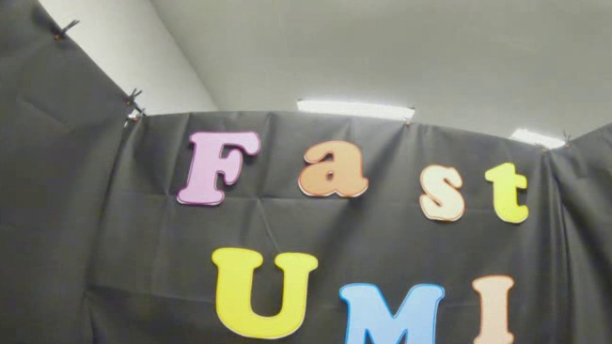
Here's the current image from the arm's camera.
What's the depth of the spot at pixel (x=222, y=259) in this frame? [centimetres] Use a full sentence. The spot at pixel (x=222, y=259) appears at a camera distance of 95.0 cm.
What's the depth of the spot at pixel (x=538, y=174) in this frame? [centimetres] Use a full sentence. The spot at pixel (x=538, y=174) appears at a camera distance of 101.1 cm.
What's the depth of the spot at pixel (x=122, y=304) in this frame? [centimetres] Use a full sentence. The spot at pixel (x=122, y=304) appears at a camera distance of 85.2 cm.
What's the depth of the spot at pixel (x=501, y=241) in this frame? [centimetres] Use a full sentence. The spot at pixel (x=501, y=241) appears at a camera distance of 89.1 cm.
What's the depth of the spot at pixel (x=302, y=148) in this frame? [centimetres] Use a full sentence. The spot at pixel (x=302, y=148) appears at a camera distance of 118.7 cm.
What's the depth of the spot at pixel (x=258, y=250) in this frame? [centimetres] Use a full sentence. The spot at pixel (x=258, y=250) appears at a camera distance of 97.2 cm.
How far is it from the spot at pixel (x=360, y=285) over to the spot at pixel (x=501, y=241)? [centimetres] Use a full sentence. A string stretched from the spot at pixel (x=360, y=285) to the spot at pixel (x=501, y=241) would measure 55.6 cm.
Report the point-to-point distance between the spot at pixel (x=258, y=250) and the spot at pixel (x=538, y=174). [centimetres] Use a full sentence. A straight line from the spot at pixel (x=258, y=250) to the spot at pixel (x=538, y=174) would be 119.6 cm long.
